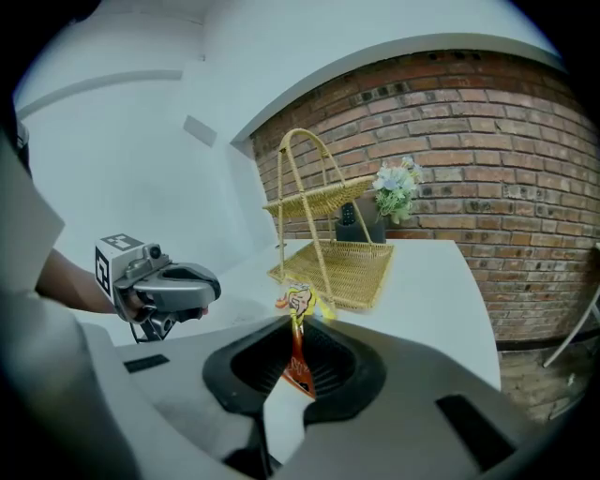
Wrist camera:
Operator: Pixel 290,231 is how far from the camera (centimeters)?
Robot: 92.0 cm.
Operator: Which is nearer to the camera, would you say: pixel 343,304 or pixel 335,198?
Robot: Pixel 335,198.
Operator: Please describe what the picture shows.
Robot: A two-tiered woven basket and a pot of pale flowers stand on a white table near a brick wall, with a gripper holding a colourful item in the foreground and another handheld device at the left.
Operator: quick q: the spot at pixel 297,306 farther from cam than the tall handle at pixel 302,132? (Y/N)
Robot: N.
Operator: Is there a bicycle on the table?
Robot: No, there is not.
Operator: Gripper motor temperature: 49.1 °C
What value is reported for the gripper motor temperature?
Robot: 49.1 °C
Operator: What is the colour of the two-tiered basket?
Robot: Yellowish tan
